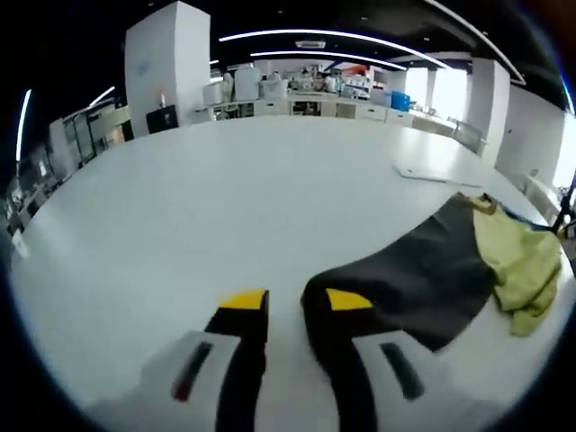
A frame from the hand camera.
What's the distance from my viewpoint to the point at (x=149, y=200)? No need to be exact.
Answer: 28 cm
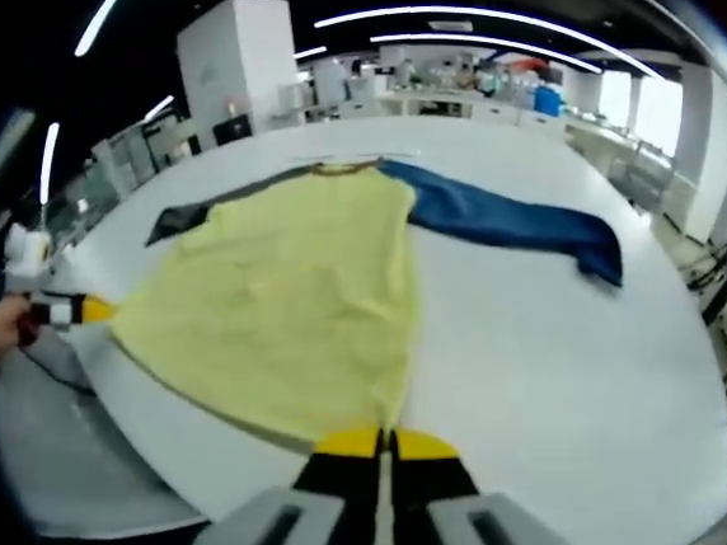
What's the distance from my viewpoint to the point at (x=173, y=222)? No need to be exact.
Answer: 40 cm
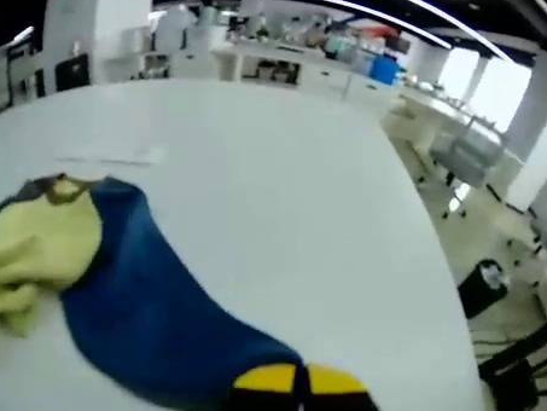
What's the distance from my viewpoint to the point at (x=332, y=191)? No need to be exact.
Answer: 37 cm
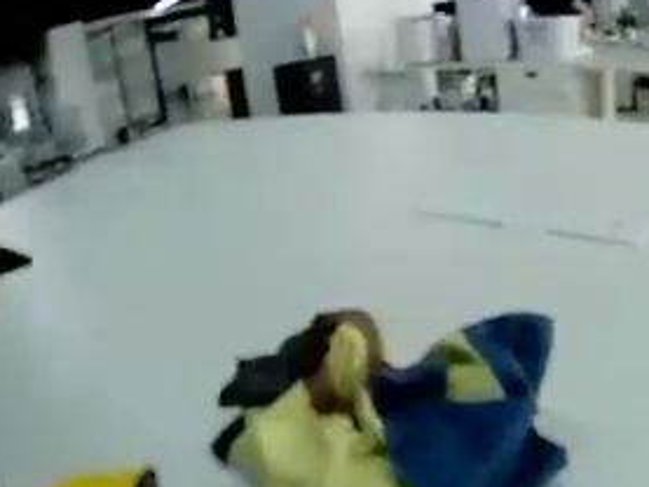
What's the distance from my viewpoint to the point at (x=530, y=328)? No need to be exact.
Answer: 27 cm
